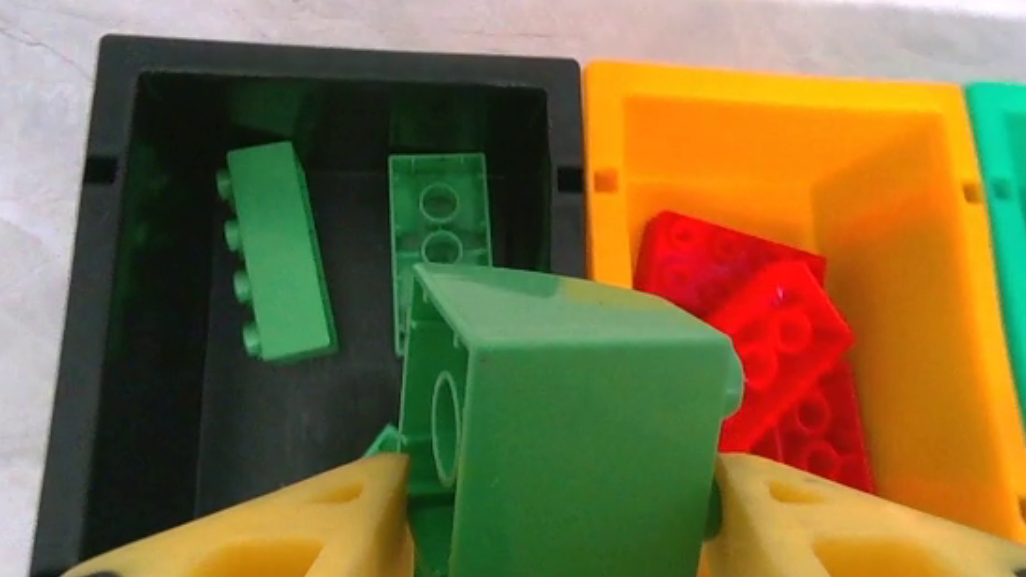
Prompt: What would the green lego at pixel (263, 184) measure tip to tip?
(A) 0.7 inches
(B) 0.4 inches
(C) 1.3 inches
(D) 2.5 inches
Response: (D)

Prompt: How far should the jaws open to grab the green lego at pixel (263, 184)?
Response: 0.8 inches

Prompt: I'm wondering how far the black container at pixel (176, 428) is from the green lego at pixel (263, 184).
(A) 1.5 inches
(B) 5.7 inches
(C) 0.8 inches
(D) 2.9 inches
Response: (D)

